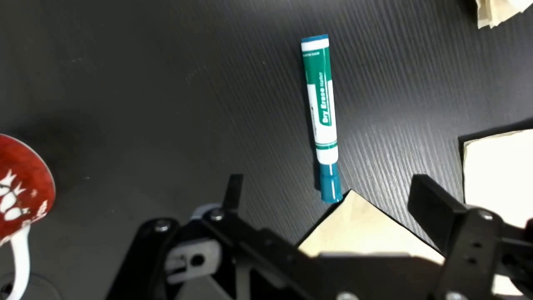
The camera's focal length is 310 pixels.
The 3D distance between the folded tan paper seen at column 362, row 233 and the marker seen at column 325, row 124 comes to 11.8 centimetres.
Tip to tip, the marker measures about 13.5 centimetres.
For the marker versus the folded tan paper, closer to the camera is the marker.
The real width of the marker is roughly 1.8 centimetres.
